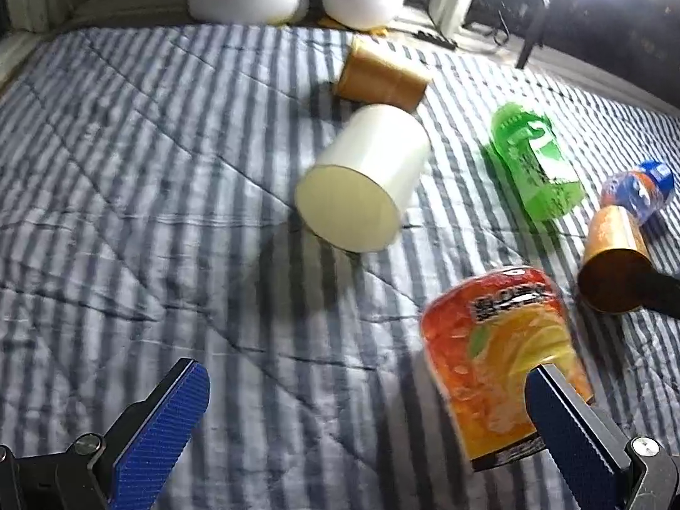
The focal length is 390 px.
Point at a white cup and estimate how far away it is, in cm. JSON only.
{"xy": [353, 196], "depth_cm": 23.8}
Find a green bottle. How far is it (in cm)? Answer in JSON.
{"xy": [545, 179], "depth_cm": 30.5}
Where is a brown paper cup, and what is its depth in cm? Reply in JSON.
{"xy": [614, 261], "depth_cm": 27.7}
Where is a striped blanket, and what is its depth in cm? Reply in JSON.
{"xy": [134, 236], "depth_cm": 24.2}
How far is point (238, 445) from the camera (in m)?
0.185
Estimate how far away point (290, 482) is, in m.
0.181
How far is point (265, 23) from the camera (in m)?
0.451
